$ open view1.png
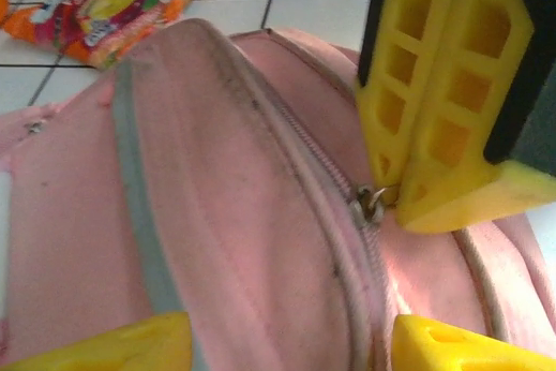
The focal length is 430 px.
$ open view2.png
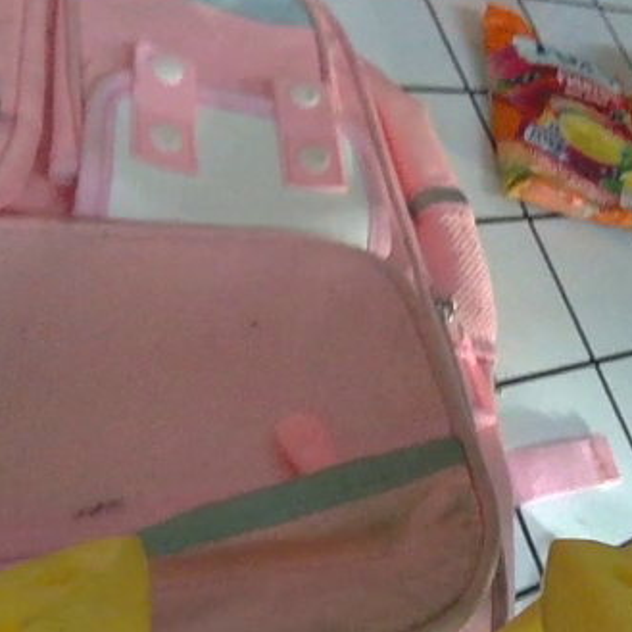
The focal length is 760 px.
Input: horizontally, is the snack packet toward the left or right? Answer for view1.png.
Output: left
